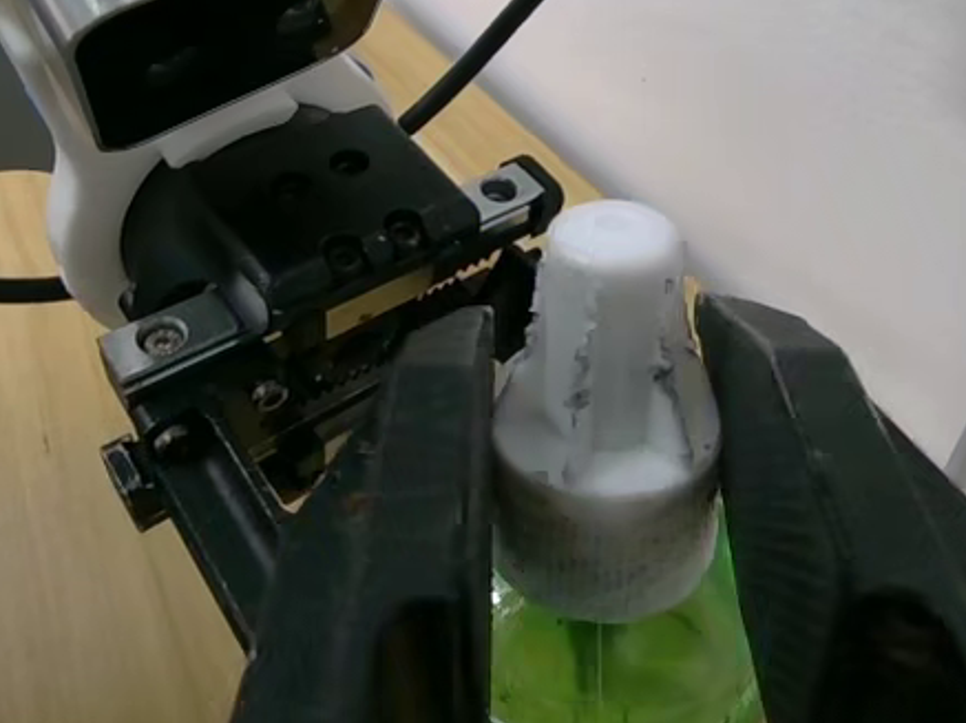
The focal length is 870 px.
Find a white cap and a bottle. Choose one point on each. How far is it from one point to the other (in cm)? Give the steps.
White cap: pixel (604, 412), depth ≈ 8.5 cm
Bottle: pixel (615, 472), depth ≈ 8.5 cm
Difference in the image plane ≈ 0.6 cm
Depth difference = 8.5 − 8.5 = 0.0 cm
Total distance = √(difference in the image plane² + depth difference²) = √(0.6² + 0.0²) = 0.6 cm
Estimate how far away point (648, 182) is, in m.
0.385
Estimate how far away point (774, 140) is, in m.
0.299
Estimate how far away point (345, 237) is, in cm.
12.7
